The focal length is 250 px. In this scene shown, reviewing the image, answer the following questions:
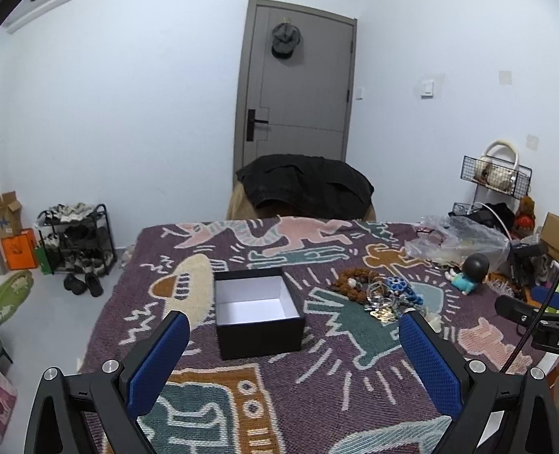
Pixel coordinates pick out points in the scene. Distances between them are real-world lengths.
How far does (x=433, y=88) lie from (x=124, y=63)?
6.374 ft

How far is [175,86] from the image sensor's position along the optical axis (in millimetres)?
1429

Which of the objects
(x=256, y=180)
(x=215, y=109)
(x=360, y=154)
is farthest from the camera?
(x=360, y=154)

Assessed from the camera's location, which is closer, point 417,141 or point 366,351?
point 366,351

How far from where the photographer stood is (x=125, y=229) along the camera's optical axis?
5.565ft

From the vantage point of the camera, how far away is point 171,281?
410 mm

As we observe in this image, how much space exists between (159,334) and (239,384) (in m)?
0.20

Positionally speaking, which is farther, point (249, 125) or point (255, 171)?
point (249, 125)

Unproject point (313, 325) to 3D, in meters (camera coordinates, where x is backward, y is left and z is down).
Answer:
(-0.337, -0.047, 0.140)

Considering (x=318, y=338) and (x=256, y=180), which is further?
(x=256, y=180)

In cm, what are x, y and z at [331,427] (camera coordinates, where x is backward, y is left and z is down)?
(-18.9, -5.0, 20.1)

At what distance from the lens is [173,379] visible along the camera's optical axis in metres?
0.23

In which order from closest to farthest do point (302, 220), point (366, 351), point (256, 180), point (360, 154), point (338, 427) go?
point (338, 427) < point (366, 351) < point (302, 220) < point (256, 180) < point (360, 154)

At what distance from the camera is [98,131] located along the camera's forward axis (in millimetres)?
1368

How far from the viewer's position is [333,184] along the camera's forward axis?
0.85 meters

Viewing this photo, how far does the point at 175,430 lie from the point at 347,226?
24.34 inches

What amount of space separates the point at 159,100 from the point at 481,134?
1868 millimetres

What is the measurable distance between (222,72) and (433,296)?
5.767 feet

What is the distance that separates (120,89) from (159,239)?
1.52 metres

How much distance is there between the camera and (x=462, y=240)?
0.51 m

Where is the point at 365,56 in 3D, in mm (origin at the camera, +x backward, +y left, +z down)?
(-1479, -615, -1280)

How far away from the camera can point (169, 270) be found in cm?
44.0

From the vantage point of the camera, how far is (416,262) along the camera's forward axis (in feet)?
1.72
